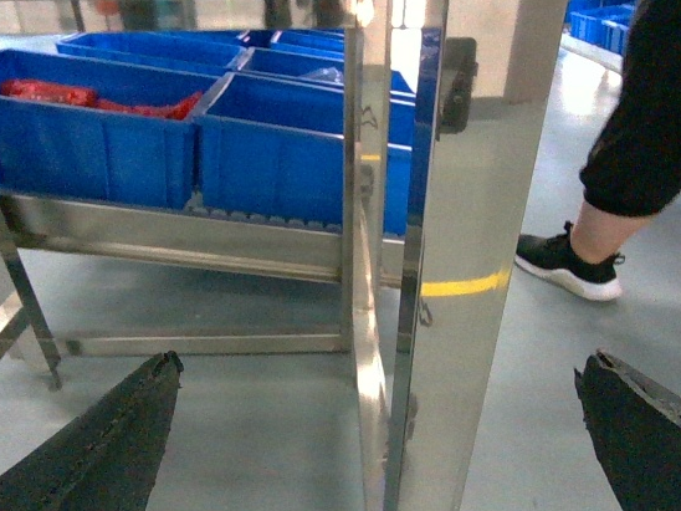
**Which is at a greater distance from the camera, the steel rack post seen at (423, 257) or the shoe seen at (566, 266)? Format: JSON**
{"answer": "shoe"}

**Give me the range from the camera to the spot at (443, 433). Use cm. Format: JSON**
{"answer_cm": 24.3}

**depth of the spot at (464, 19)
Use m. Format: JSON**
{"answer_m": 0.148}

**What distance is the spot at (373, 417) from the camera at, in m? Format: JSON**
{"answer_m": 0.646}

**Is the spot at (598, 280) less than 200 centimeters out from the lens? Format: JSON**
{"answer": true}

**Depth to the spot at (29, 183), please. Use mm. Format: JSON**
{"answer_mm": 864}

